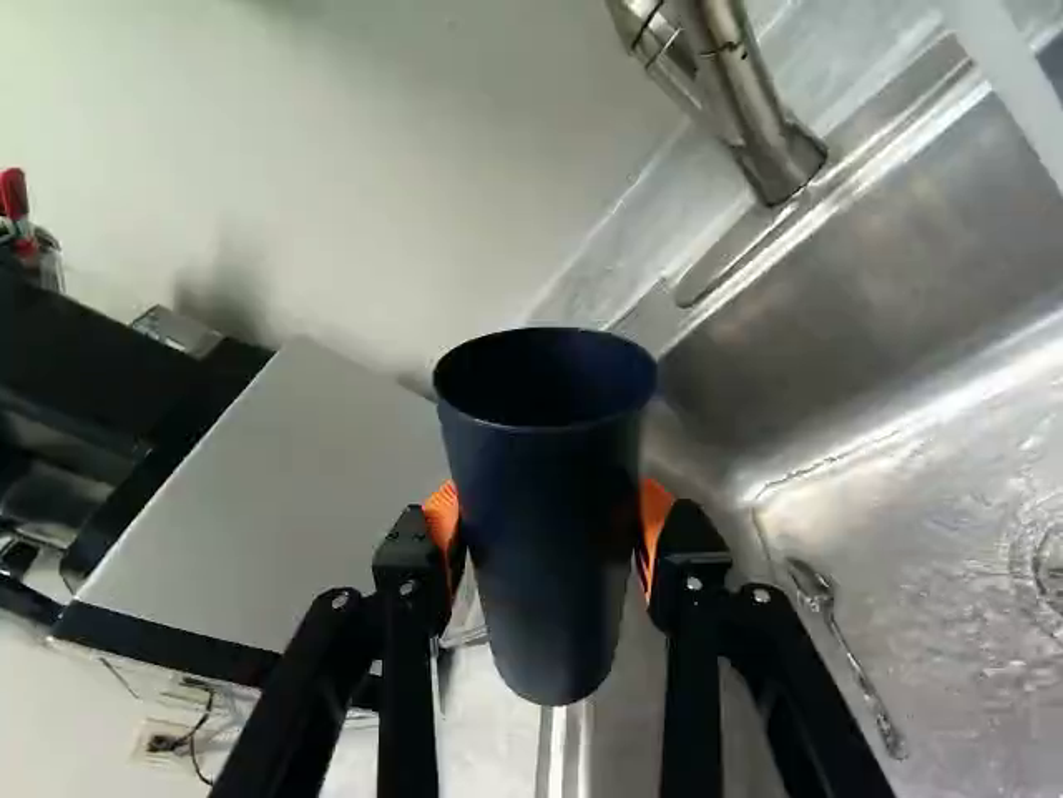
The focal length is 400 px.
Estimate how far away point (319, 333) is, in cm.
60.5
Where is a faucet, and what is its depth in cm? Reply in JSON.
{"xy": [695, 45], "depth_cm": 21.9}
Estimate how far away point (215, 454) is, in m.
0.393
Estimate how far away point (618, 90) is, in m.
0.371
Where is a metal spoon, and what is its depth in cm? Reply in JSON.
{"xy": [818, 591], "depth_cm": 36.1}
